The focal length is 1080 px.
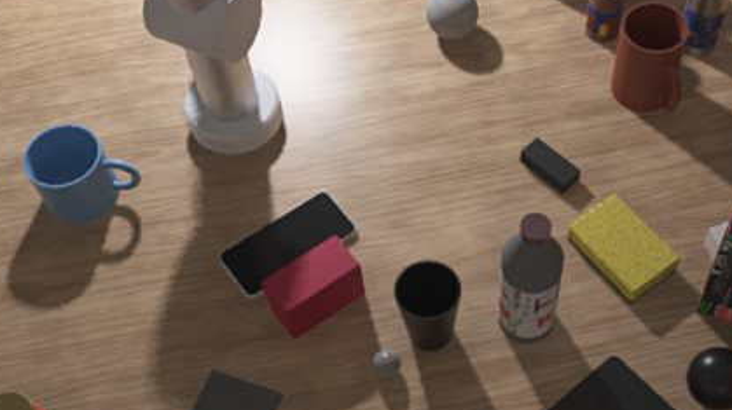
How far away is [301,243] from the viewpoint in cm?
124.4

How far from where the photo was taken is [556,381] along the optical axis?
1134 mm

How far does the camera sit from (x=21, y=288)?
125.3 cm

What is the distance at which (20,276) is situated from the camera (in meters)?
1.262
